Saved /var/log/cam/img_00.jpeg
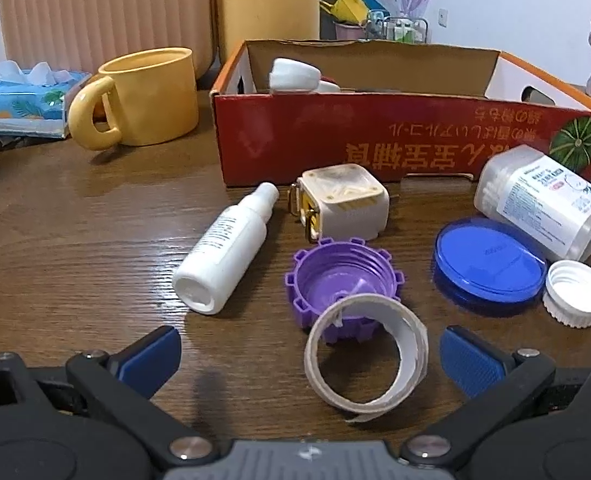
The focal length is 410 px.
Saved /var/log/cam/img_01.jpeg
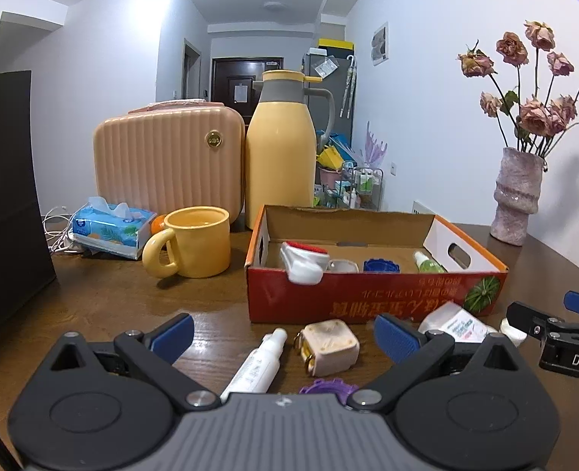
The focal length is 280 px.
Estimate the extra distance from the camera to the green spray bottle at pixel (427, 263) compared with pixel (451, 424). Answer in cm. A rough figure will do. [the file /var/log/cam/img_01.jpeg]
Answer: 35 centimetres
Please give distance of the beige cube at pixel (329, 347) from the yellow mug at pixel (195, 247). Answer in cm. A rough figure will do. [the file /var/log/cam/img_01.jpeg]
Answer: 22 centimetres
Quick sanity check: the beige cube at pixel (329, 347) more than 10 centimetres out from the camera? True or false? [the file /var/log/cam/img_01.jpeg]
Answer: True
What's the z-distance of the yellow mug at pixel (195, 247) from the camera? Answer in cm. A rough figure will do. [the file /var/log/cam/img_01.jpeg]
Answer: 36 centimetres
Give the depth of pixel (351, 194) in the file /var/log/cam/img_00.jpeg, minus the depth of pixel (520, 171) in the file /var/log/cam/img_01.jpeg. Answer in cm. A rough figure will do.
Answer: -28 centimetres
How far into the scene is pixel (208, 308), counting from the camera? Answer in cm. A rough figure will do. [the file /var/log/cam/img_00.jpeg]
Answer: 19 centimetres
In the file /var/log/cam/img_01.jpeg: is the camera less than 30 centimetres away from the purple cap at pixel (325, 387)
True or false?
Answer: True
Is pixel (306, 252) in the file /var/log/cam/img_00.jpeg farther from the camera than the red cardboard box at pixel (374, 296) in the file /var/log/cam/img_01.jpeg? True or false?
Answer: False
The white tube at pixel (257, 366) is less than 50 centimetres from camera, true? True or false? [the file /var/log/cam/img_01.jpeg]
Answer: True
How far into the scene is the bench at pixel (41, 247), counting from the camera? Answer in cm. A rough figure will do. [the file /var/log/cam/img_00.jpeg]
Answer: 24 centimetres
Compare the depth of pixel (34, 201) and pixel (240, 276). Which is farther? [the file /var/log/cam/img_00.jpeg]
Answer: Pixel (34, 201)
